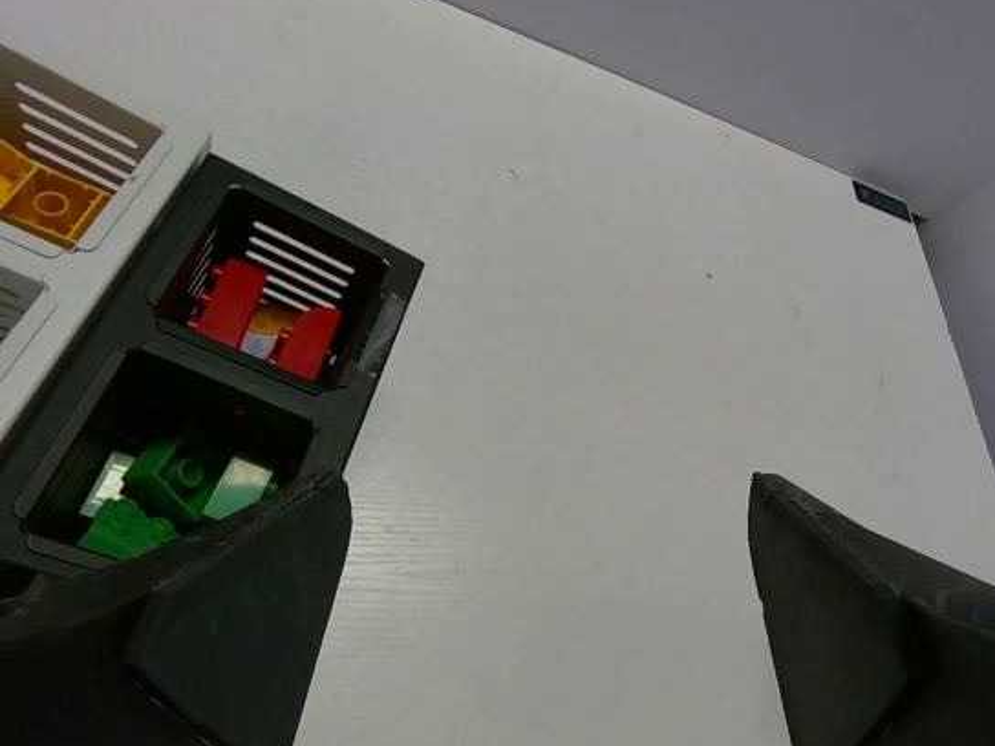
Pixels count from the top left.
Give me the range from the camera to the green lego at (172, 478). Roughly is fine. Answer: 32 cm
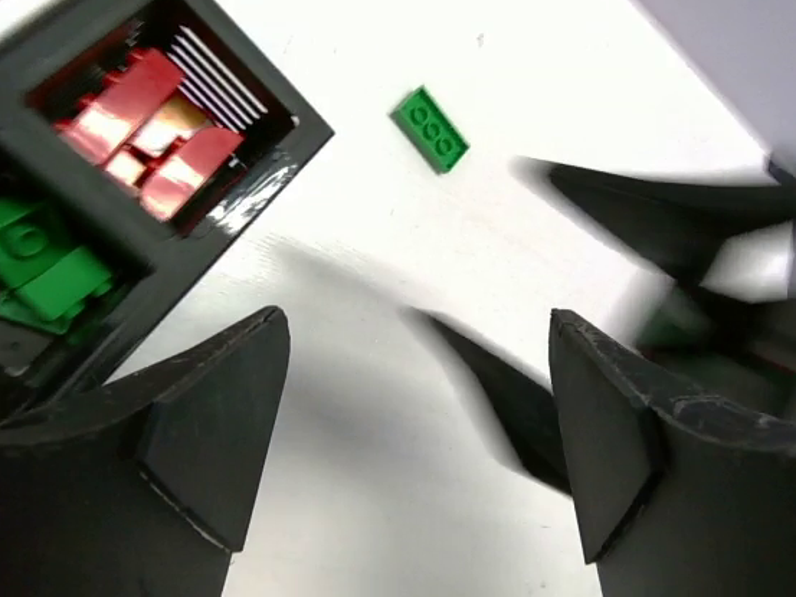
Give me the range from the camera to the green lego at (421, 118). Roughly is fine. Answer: 45 cm
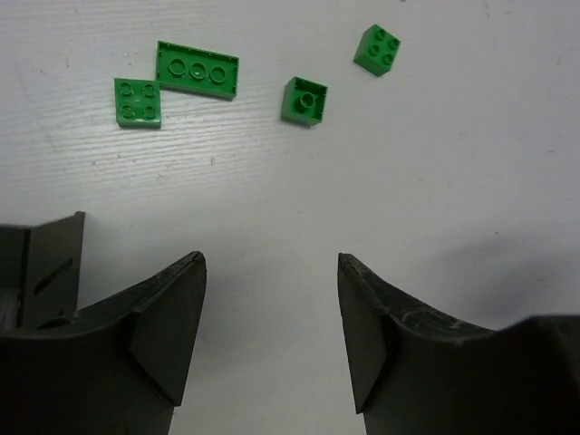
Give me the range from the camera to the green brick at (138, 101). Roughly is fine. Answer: 26 cm
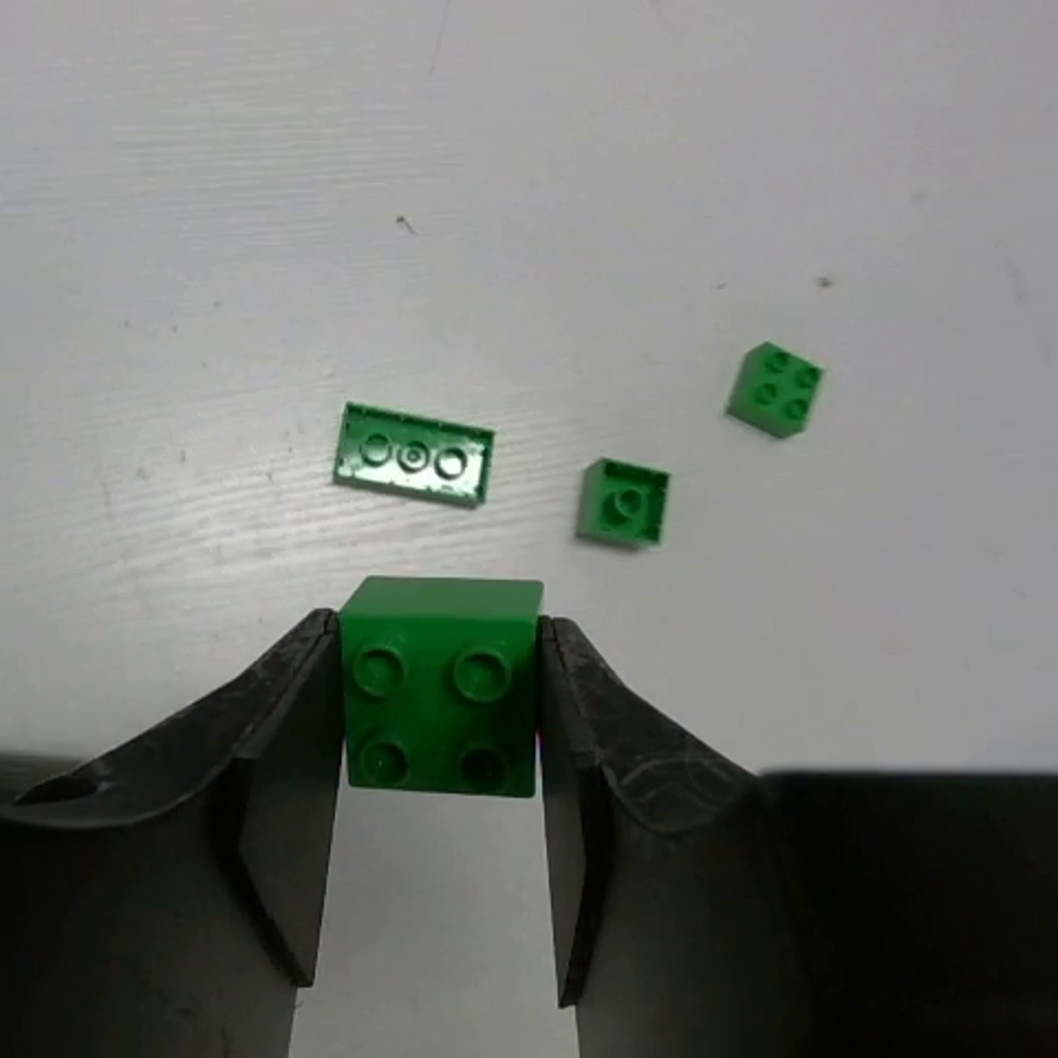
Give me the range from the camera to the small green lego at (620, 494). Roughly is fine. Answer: 37 cm
